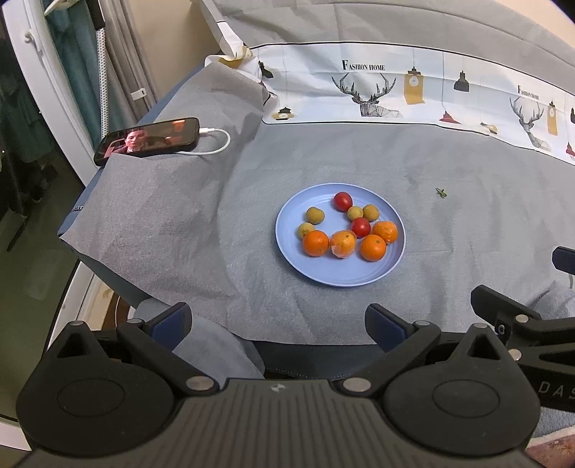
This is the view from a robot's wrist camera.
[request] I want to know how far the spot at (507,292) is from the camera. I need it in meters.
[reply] 0.311 m
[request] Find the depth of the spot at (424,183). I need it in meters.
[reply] 0.472 m
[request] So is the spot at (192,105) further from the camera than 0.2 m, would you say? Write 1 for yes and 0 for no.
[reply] 1
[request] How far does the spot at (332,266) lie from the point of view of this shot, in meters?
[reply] 0.379 m
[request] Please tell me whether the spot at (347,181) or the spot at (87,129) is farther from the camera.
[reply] the spot at (87,129)
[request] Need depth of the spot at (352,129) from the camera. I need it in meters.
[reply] 0.597 m
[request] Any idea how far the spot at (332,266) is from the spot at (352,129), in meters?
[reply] 0.391 m
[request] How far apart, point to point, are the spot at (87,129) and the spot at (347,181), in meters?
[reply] 0.968 m
